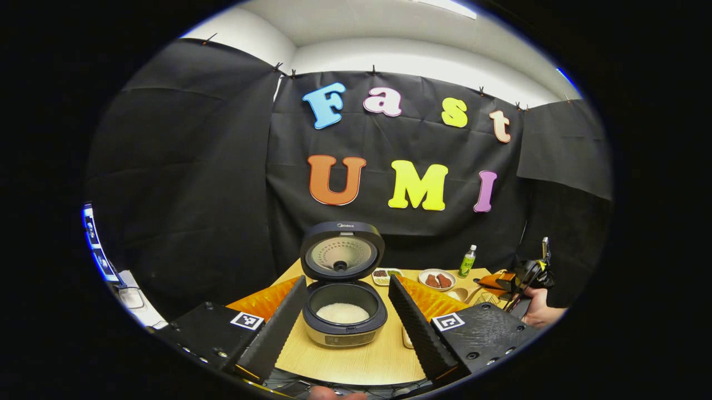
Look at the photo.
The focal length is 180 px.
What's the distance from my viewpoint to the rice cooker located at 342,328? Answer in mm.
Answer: 300 millimeters
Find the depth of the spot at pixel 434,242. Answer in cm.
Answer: 91.6 centimeters
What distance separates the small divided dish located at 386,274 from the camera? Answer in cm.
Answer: 75.9 centimeters
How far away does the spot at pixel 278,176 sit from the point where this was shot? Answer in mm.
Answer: 921 millimeters
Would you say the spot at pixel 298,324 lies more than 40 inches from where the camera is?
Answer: no
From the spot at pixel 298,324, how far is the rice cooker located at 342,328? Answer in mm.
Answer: 201 millimeters
